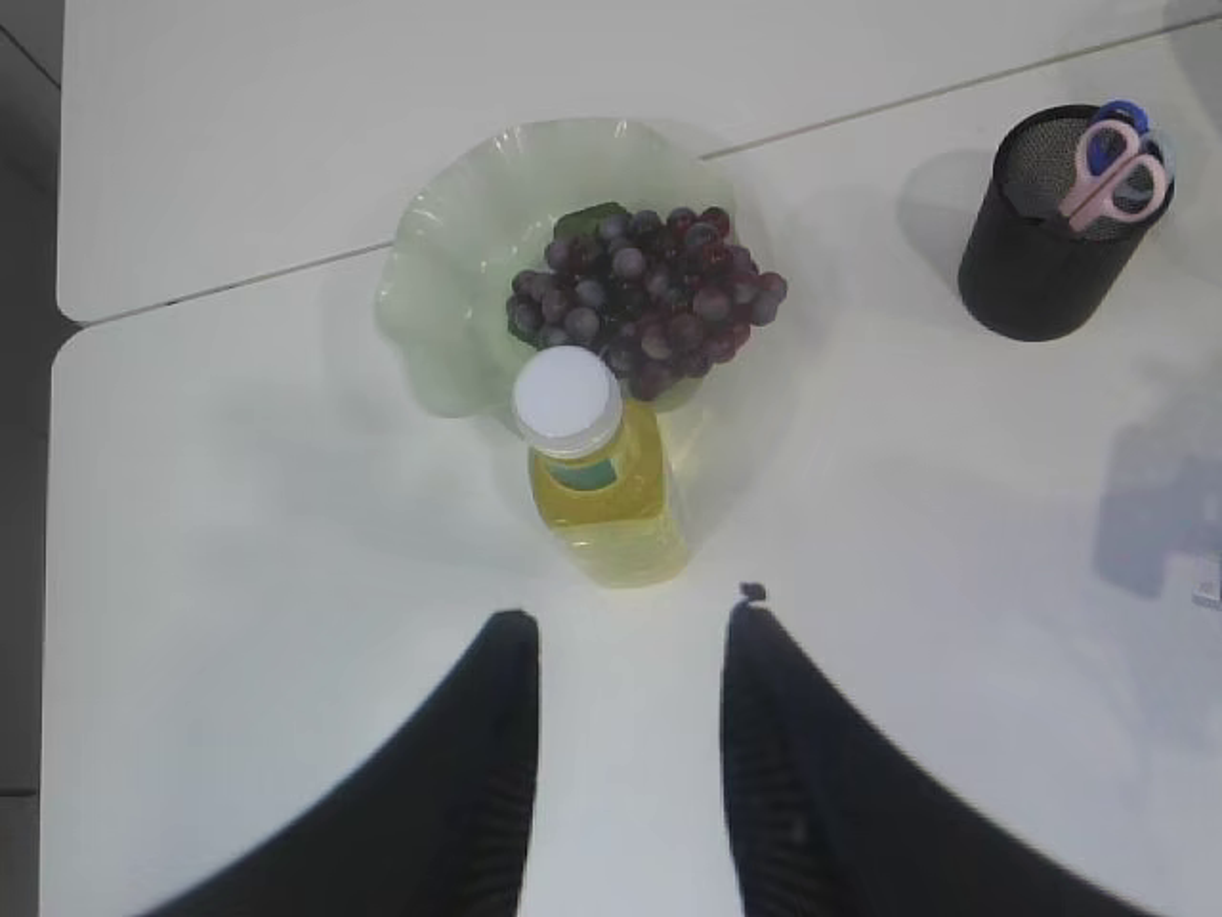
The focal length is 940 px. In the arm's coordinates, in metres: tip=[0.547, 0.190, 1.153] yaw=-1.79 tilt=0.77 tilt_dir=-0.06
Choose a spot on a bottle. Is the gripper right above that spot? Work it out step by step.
Bottle: pixel (602, 480)
Going straight down, the gripper lands at: (730, 792)
Offset right in the picture ≈ -0.044 m
Offset up in the picture ≈ 0.116 m
Picture right, in the arm's axes = (cos(yaw), sin(yaw)) = (cos(-1.79), sin(-1.79)) = (-0.217, -0.976)
Picture up, in the arm's axes = (-sin(yaw), cos(yaw)) = (0.976, -0.217)
Move = offset right × picture right + offset up × picture up = -0.044 × (-0.217, -0.976) + 0.116 × (0.976, -0.217) = (0.123, 0.018) m
New position = tip + move = (0.547, 0.190) + (0.123, 0.018) = (0.670, 0.208) m
Length of the move = √(0.123² + 0.018²) = 0.124 m
Lined up (within 0.02 m)? 0.124 ≥ 0.02, so no
